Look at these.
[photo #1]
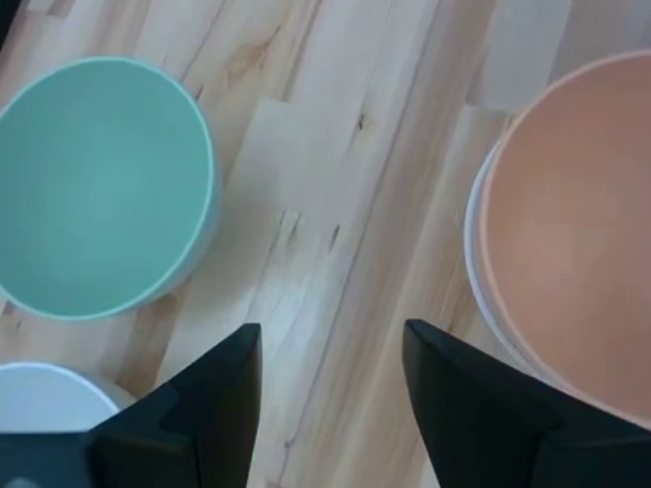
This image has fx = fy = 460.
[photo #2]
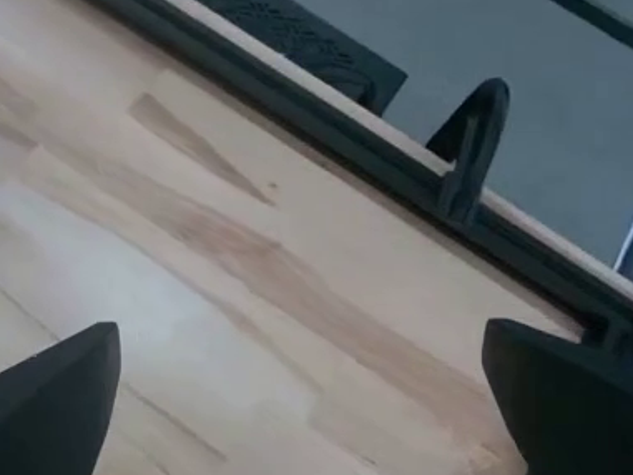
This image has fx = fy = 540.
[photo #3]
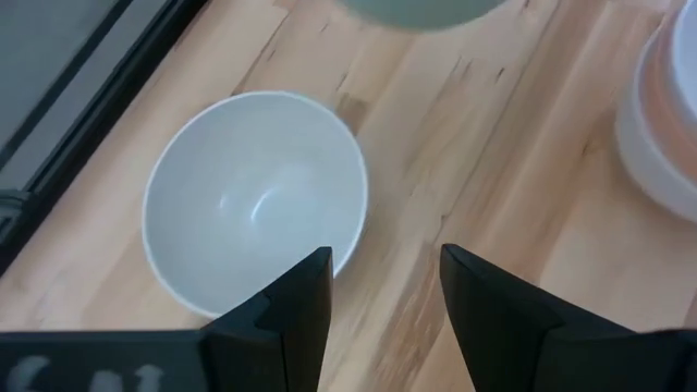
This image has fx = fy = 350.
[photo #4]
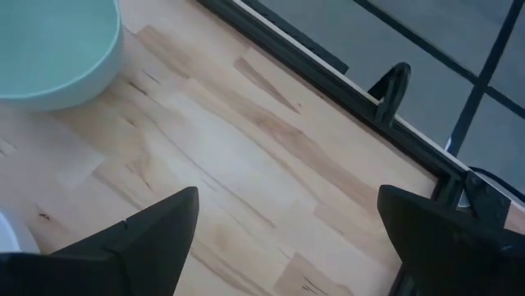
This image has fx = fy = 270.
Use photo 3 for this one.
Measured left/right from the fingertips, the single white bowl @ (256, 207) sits 9 cm to the left.
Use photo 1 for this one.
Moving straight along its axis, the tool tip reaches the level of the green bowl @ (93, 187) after 22 cm.
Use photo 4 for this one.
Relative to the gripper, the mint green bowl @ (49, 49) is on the left.
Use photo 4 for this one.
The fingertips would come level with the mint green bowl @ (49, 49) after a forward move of 22 cm.
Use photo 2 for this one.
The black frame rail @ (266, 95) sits 32 cm from the camera.
